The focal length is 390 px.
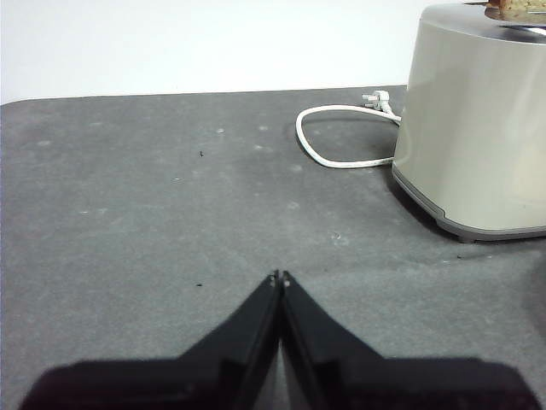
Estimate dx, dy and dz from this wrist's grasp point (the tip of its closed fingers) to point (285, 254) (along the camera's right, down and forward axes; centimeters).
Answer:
(0.5, 1.5, 20.5)

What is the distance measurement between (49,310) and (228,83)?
1.836 ft

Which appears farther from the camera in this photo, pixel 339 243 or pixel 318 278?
pixel 339 243

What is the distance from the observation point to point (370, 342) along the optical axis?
0.262 meters

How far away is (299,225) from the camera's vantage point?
0.374 m

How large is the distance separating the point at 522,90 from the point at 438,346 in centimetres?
18.3

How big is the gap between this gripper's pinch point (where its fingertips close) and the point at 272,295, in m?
0.023

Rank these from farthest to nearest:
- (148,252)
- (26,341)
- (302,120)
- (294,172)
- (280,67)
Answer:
1. (280,67)
2. (302,120)
3. (294,172)
4. (148,252)
5. (26,341)

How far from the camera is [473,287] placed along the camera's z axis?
1.002ft

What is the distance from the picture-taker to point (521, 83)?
265 mm

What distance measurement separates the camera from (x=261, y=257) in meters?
0.333

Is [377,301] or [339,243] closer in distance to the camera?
[377,301]

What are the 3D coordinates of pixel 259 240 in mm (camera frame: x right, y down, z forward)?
(-18, 32, 353)

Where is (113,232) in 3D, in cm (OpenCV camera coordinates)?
(-15.4, 2.5, 36.0)

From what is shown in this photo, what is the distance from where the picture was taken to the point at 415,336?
265 mm

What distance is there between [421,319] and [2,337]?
11.30 inches

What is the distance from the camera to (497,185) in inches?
12.12

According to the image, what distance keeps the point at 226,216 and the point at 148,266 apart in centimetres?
9.5

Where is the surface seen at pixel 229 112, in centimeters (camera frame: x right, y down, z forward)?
(-8.3, -15.7, 65.0)

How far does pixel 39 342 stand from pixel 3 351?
21 mm

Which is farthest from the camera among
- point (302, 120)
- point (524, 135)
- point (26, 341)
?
point (302, 120)

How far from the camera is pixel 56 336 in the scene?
0.860ft

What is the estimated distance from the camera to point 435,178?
34.4 centimetres

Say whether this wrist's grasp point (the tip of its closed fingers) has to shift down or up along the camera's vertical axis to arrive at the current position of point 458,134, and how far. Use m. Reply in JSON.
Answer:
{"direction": "up", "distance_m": 0.084}

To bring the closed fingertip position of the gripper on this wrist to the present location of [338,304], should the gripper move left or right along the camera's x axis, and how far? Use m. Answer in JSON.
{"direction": "right", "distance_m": 0.044}

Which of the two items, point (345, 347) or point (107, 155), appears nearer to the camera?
point (345, 347)

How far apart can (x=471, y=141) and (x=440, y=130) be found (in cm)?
3.2
